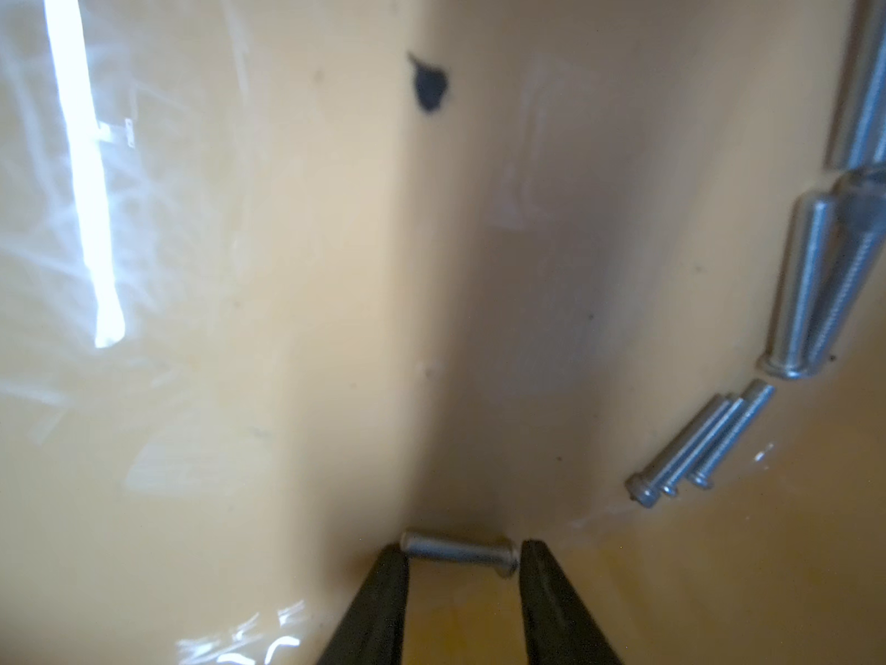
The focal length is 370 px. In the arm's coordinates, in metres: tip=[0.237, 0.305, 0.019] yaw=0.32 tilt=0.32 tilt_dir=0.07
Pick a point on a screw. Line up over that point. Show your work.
Screw: pixel (757, 395)
Spot straight below the gripper: (457, 558)
Offset right in the picture ≈ 0.079 m
Offset up in the picture ≈ 0.034 m
Picture right, in the arm's axes = (cos(yaw), sin(yaw)) = (cos(0.32), sin(0.32)) = (0.949, 0.315)
Picture up, in the arm's axes = (-sin(yaw), cos(yaw)) = (-0.315, 0.949)
Move = offset right * picture right + offset up * picture up = 0.079 * (0.949, 0.315) + 0.034 * (-0.315, 0.949) = (0.064, 0.057) m
Target = tip + move = (0.237, 0.305) + (0.064, 0.057) = (0.301, 0.362) m
Distance to move = sqrt(0.064^2 + 0.057^2) = 0.086 m
Lined up before the move (within 0.02 m)? 0.086 >= 0.02, so no
